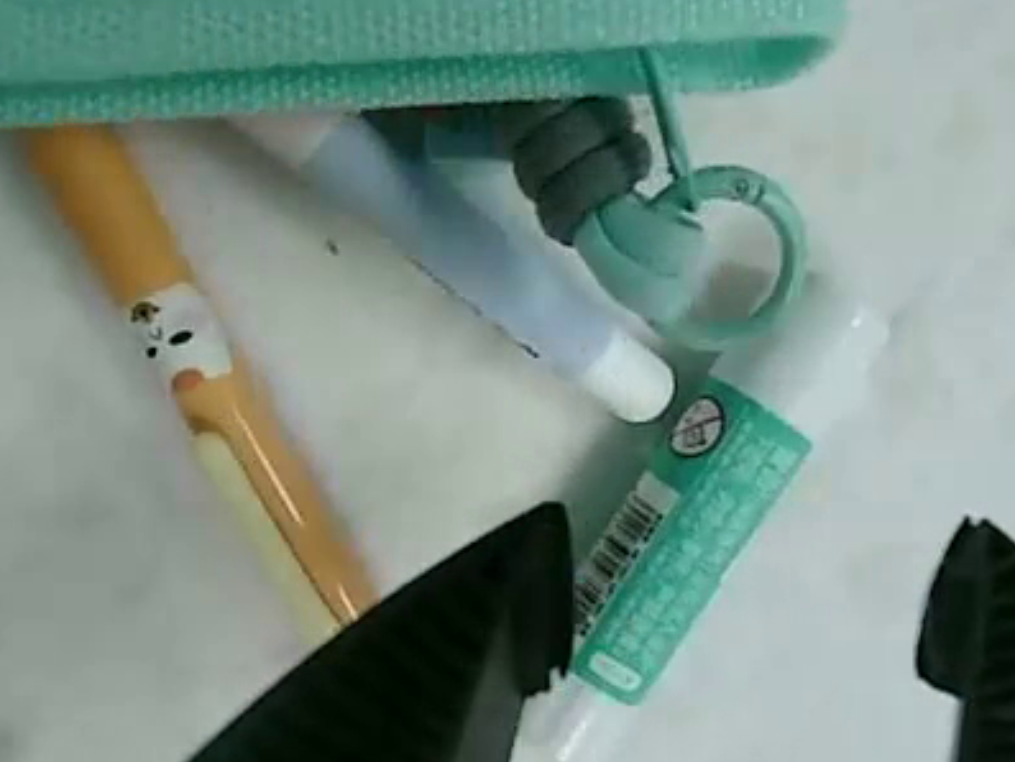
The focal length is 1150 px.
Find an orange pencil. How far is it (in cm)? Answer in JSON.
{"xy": [83, 162], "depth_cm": 14.9}
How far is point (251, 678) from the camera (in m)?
0.168
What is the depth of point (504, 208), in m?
0.164
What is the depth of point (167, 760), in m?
0.166
